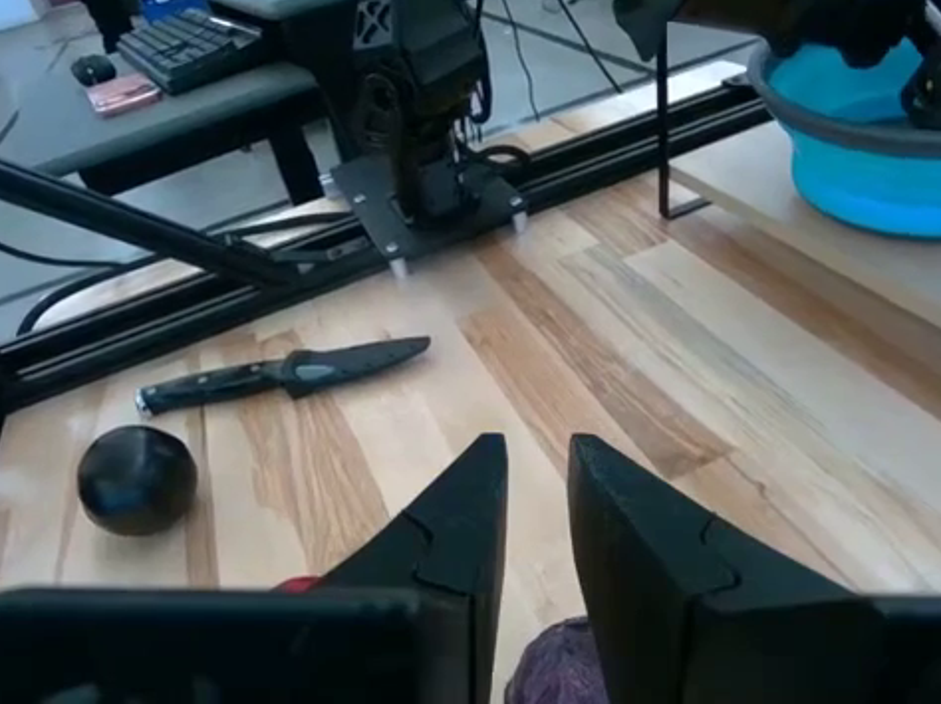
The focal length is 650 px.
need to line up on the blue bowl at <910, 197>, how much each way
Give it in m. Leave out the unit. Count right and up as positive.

(0.201, 0.015)

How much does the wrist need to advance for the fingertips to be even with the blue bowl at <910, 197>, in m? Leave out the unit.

0.224

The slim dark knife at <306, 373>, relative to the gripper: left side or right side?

left

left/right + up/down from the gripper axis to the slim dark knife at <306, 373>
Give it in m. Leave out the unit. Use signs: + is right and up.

(-0.120, -0.103)

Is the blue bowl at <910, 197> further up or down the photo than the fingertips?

up

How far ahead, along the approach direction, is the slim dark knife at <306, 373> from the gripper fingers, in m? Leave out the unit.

0.283

